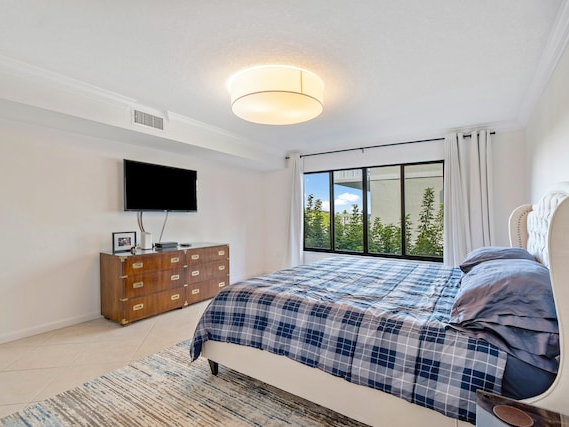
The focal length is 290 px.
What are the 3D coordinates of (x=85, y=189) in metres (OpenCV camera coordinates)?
(-2.37, -0.29, 3.45)

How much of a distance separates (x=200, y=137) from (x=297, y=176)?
2109 mm

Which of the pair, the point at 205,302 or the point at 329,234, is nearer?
the point at 205,302

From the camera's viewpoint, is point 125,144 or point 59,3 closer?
point 59,3

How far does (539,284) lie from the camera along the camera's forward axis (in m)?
1.31

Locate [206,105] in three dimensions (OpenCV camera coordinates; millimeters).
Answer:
(-877, -1218, 3236)

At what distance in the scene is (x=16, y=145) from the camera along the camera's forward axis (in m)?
2.97

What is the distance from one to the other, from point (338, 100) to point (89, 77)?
240cm

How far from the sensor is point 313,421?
1741 mm

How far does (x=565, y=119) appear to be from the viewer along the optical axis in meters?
2.07

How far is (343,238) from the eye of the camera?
5237 millimetres

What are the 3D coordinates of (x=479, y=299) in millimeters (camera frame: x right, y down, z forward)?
(1006, 443, 1446)

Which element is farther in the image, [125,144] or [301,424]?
[125,144]

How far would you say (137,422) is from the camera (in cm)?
174

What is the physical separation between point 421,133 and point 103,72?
4080 millimetres

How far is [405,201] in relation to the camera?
464 cm

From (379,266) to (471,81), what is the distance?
2021mm

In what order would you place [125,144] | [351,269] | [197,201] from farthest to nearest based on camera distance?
1. [197,201]
2. [125,144]
3. [351,269]

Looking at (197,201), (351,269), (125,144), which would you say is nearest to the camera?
(351,269)

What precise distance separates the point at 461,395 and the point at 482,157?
3.60m

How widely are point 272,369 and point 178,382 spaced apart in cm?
80

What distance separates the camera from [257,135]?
447 cm

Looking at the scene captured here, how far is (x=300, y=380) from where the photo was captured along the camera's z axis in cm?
176
